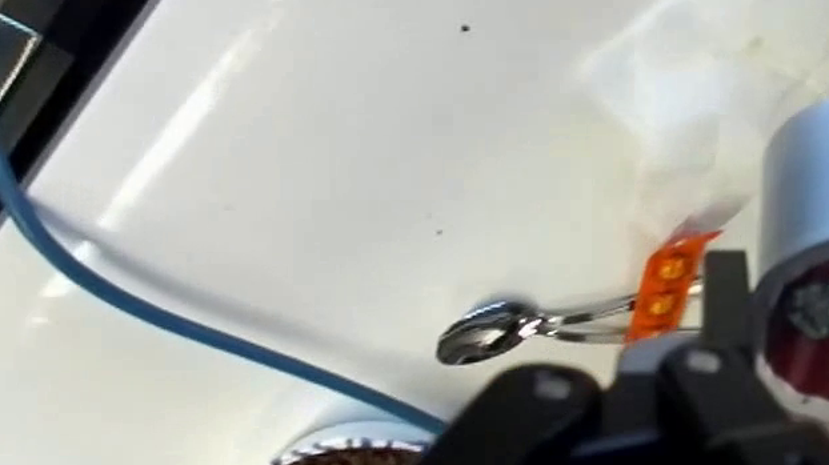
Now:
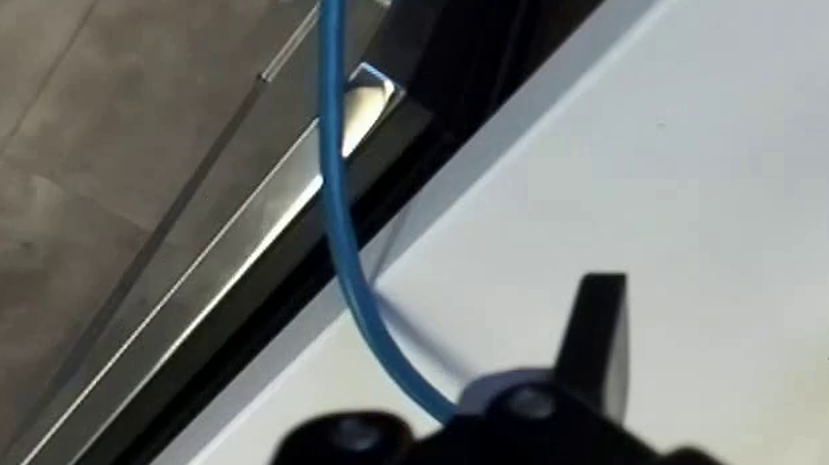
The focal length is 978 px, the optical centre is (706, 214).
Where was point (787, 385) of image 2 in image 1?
[404, 245]
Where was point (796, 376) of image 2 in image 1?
[409, 235]
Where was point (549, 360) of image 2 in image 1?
[199, 245]
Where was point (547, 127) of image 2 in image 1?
[142, 45]
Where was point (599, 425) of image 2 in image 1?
on the gripper
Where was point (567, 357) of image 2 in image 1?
on the gripper
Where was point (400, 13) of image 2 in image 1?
out of view
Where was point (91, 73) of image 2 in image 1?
out of view
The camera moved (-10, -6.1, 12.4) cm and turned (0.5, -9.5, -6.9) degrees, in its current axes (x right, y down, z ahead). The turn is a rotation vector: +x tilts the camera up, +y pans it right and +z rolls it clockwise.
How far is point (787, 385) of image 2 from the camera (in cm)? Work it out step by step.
Match in image 1: (404, 245)
Lens distortion: small
Corrected for the turn = (404, 245) rotated by (-0.5, 9.5, 6.9) degrees = (572, 227)
Disparity in x = 572 − 787 = -215 px
Pixels from centre = 572 − 706 = -134 px
Depth = (focal length × move right − pixels from centre × move ahead) ÷ disparity = (978 × (-10) − (-134) × 12.4) ÷ (-215) = (-9780 − (-1661.6)) ÷ (-215) = -8118.4 ÷ (-215) = 37.8 cm
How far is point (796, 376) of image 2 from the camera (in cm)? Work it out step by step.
Match in image 1: (409, 235)
Lens distortion: small
Corrected for the turn = (409, 235) rotated by (-0.5, 9.5, 6.9) degrees = (578, 218)
Disparity in x = 578 − 796 = -218 px
Pixels from centre = 578 − 706 = -128 px
Depth = (focal length × move right − pixels from centre × move ahead) ÷ disparity = (978 × (-10) − (-128) × 12.4) ÷ (-218) = (-9780 − (-1587.2)) ÷ (-218) = -8192.8 ÷ (-218) = 37.6 cm
